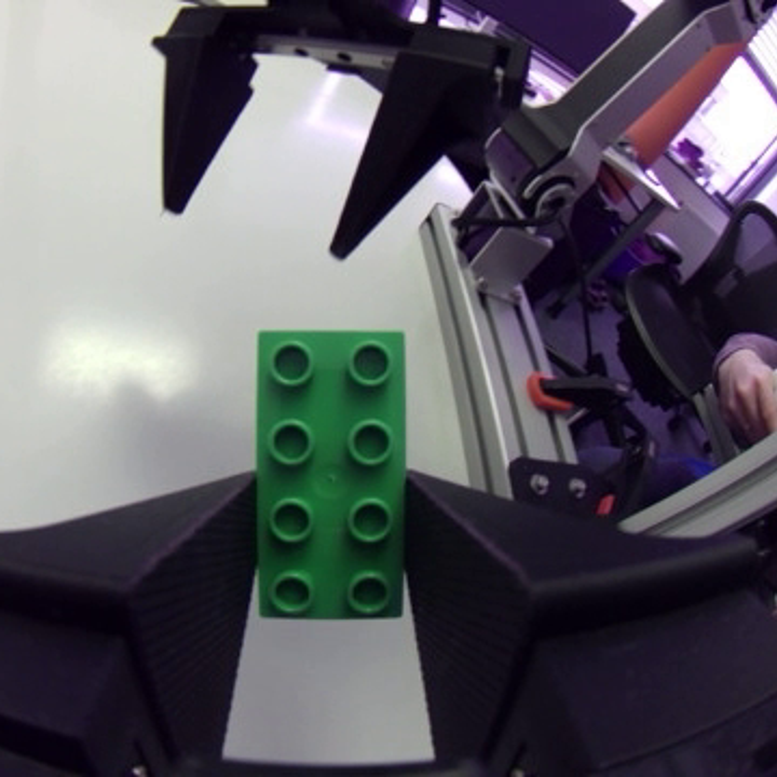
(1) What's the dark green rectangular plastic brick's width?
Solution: approximately 1.2 inches
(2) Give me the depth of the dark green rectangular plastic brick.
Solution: approximately 4.1 inches
